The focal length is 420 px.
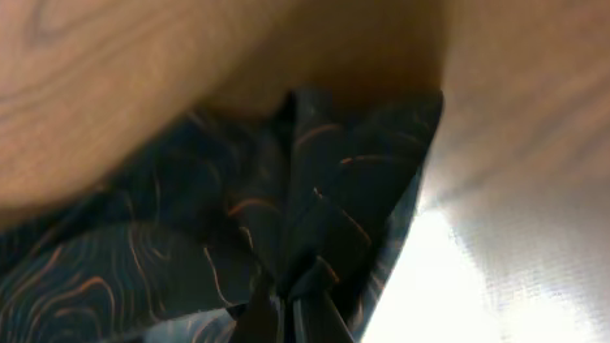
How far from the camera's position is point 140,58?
0.963ft

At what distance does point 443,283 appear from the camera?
284 mm

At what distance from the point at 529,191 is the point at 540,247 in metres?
0.036

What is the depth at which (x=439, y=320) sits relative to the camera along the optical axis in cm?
29.4

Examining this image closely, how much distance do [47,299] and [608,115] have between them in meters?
0.429

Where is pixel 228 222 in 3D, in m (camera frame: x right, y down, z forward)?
(-0.057, 0.038, 0.317)

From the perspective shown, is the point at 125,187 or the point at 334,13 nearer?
the point at 334,13

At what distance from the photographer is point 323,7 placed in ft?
0.804

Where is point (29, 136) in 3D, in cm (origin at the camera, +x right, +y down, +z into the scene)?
(-23.8, -3.0, 35.1)

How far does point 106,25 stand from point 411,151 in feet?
0.753

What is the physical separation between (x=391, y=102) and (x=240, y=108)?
0.100 meters

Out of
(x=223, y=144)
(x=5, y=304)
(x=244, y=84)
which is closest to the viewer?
(x=244, y=84)

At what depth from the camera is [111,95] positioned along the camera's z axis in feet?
1.023

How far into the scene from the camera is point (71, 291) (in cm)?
35.9

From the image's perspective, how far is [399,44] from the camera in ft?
0.790

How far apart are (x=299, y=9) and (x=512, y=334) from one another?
9.67 inches

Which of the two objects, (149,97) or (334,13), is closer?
(334,13)

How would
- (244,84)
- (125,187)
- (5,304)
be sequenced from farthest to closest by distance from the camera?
(5,304)
(125,187)
(244,84)

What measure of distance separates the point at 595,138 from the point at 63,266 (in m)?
0.400

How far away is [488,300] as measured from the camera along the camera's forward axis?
0.278m

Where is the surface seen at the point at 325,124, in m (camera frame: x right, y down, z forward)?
(0.012, -0.029, 0.260)

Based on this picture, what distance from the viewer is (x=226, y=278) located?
0.323 meters
